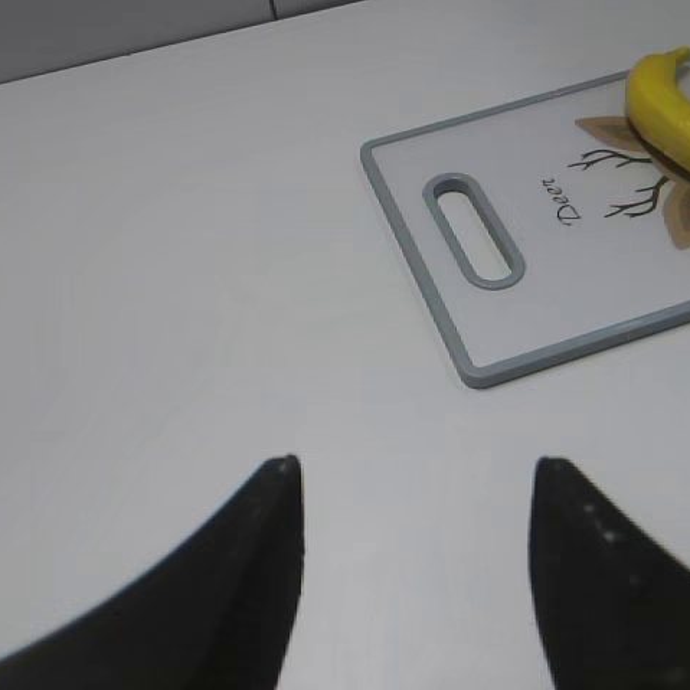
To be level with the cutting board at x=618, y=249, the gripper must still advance 324 mm.
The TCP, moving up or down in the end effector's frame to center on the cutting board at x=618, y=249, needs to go 40 mm down.
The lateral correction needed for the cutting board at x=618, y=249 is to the right.
